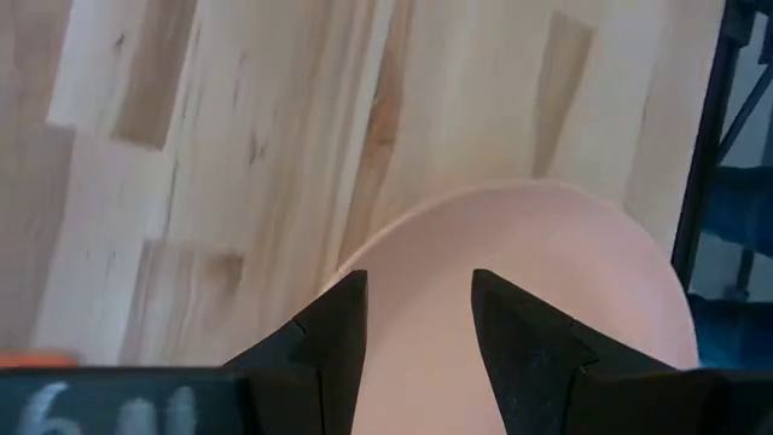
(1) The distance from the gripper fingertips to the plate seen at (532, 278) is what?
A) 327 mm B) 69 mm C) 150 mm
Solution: C) 150 mm
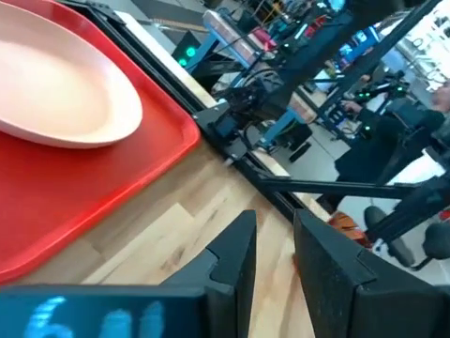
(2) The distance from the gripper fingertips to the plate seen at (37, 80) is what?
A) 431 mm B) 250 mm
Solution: A) 431 mm
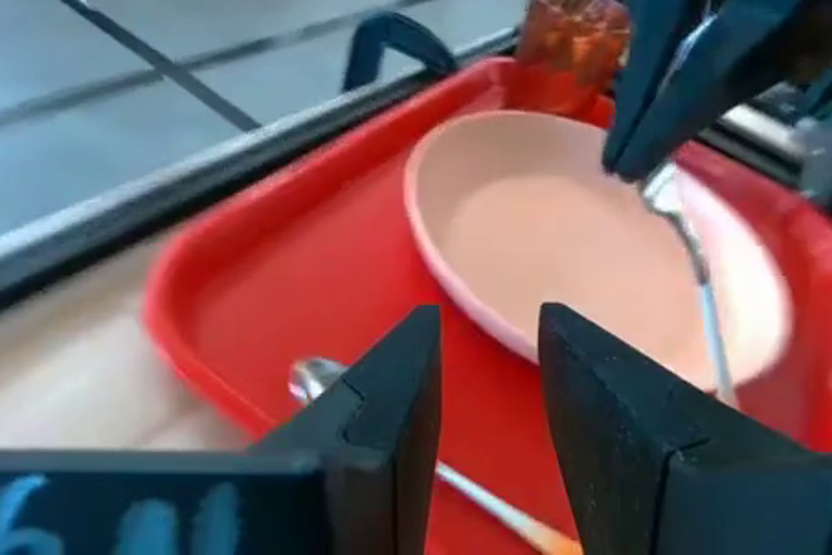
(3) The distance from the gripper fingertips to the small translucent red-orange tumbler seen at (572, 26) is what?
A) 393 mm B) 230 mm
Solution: A) 393 mm
